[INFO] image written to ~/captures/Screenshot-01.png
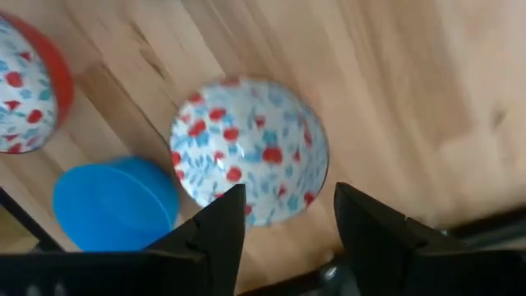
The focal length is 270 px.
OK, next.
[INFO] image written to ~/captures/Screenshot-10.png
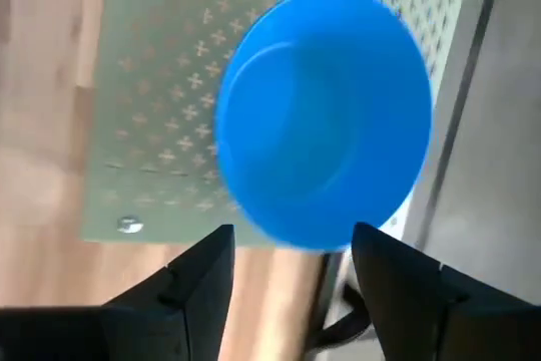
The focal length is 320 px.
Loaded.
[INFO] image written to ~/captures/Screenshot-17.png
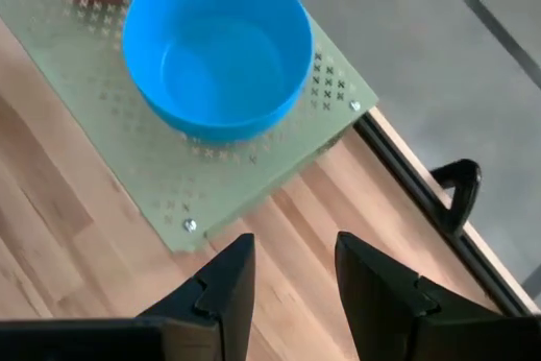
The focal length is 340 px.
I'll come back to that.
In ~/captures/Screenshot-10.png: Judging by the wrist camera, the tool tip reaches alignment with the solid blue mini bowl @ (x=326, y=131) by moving up.
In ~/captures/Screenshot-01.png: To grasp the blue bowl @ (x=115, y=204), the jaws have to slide left.
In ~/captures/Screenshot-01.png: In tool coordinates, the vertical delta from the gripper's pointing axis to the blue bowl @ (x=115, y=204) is 11.0 centimetres down.
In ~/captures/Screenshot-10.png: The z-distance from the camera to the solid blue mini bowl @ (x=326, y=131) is 19.8 centimetres.
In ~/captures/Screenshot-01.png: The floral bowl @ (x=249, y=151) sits 8.8 centimetres from the gripper's fingertips.
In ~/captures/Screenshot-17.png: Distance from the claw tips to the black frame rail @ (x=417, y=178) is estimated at 35.7 centimetres.
